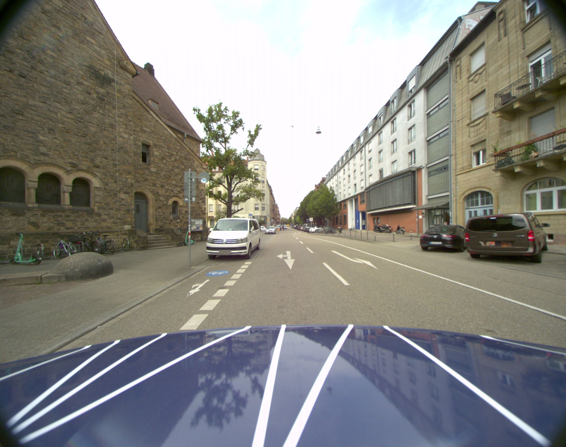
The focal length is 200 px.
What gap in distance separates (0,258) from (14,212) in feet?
5.86

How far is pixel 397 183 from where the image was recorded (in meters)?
24.2

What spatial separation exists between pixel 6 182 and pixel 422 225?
28967 mm

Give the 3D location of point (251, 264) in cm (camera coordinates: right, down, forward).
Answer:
(-138, 167, 846)

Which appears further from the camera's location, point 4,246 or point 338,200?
point 338,200

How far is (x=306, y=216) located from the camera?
249 feet

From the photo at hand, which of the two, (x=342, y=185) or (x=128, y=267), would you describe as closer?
(x=128, y=267)

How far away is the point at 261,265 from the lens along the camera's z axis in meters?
8.17

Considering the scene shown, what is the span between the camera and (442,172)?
18.7 metres

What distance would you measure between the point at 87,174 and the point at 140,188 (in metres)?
3.23

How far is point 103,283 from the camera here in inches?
228

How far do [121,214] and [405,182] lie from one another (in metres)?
26.3

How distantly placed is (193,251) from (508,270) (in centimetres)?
1427

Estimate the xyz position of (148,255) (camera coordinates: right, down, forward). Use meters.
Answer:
(-6.95, 1.55, 10.21)

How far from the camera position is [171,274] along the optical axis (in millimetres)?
6873

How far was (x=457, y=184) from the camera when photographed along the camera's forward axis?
16.7 metres

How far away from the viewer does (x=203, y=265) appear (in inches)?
326

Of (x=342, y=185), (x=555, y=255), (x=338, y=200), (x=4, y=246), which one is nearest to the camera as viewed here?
(x=4, y=246)

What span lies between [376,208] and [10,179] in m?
32.5

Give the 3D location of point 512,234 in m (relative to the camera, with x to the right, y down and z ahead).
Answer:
(8.28, 0.31, 7.20)

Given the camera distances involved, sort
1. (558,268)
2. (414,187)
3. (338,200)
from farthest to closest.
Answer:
(338,200), (414,187), (558,268)

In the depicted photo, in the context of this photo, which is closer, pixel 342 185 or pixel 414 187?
pixel 414 187

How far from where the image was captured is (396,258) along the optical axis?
9694 mm
